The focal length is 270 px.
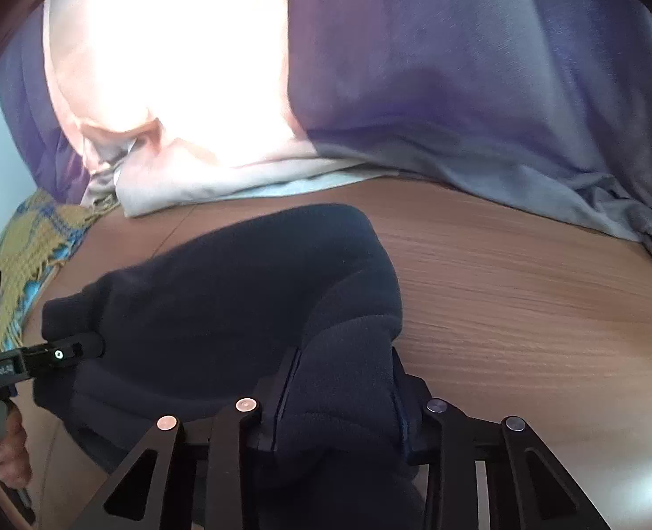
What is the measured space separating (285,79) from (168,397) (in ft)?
1.07

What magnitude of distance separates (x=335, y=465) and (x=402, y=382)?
0.124 ft

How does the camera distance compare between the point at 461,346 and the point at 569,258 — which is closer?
the point at 461,346

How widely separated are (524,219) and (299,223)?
25.0 cm

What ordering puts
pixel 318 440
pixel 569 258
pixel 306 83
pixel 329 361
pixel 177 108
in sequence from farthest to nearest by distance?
pixel 177 108 > pixel 306 83 > pixel 569 258 > pixel 329 361 > pixel 318 440

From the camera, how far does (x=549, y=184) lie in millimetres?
216

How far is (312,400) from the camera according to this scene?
77 mm

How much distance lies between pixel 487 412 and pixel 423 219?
0.18 m

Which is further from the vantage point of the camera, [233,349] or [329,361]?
[233,349]

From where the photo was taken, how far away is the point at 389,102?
22.6 cm

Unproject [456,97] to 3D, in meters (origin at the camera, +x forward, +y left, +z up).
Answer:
(0.193, -0.117, 0.156)

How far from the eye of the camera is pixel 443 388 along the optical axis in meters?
0.14

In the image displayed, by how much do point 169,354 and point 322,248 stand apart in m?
0.12

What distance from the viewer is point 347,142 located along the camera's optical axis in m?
0.29

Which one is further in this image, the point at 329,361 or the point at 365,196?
the point at 365,196

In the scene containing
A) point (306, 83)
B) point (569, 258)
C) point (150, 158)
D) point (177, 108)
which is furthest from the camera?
point (150, 158)

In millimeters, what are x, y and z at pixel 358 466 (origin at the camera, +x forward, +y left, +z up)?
(62, -9, -59)

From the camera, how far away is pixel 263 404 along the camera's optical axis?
78 millimetres

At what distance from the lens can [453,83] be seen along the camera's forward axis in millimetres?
176

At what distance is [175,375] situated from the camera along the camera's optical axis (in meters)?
0.14

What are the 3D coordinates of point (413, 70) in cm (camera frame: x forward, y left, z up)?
(17.6, -7.0, 16.5)

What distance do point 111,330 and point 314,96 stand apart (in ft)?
0.94

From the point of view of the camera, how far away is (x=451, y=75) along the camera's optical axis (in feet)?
0.55
